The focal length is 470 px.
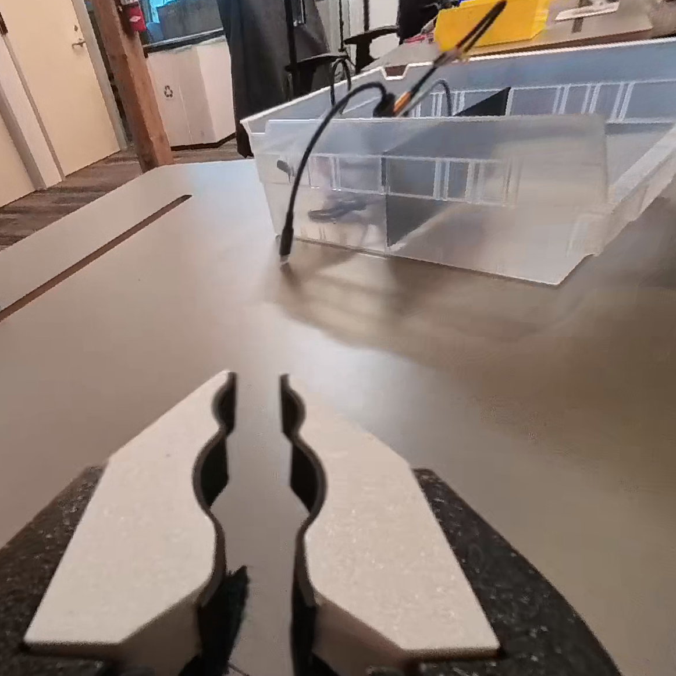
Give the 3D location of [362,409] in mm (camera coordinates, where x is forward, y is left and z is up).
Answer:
(262, -11, -43)

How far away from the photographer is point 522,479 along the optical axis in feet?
0.71

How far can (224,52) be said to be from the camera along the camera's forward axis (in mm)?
4361

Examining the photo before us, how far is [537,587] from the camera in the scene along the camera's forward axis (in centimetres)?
7.2

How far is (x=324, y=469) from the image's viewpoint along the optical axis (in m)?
0.09

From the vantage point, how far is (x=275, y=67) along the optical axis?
2.07 m

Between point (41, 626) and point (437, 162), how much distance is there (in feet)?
1.17

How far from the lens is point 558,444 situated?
0.23 m

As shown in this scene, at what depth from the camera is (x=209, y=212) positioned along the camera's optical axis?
1.930ft

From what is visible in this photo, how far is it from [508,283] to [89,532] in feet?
1.13

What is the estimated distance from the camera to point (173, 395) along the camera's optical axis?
0.28m

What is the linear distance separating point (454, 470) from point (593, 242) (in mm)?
185

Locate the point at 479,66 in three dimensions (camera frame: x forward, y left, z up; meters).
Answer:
(0.518, -0.120, 0.236)

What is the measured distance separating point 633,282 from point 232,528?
0.30 meters

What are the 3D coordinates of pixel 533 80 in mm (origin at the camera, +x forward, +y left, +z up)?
(503, -162, 214)

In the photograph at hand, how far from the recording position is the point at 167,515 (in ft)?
0.25

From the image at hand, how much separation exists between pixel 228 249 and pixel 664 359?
14.09 inches
